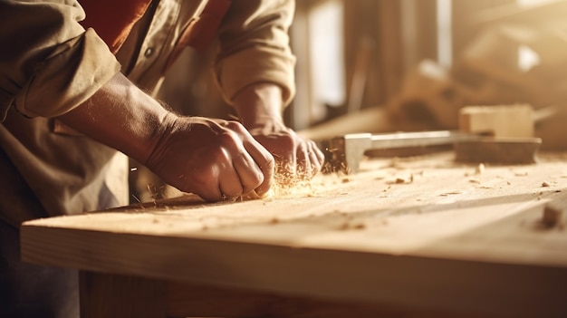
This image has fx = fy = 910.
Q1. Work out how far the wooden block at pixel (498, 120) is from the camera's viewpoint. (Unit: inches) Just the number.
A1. 58.6

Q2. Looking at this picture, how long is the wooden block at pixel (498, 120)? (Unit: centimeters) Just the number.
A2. 12.0

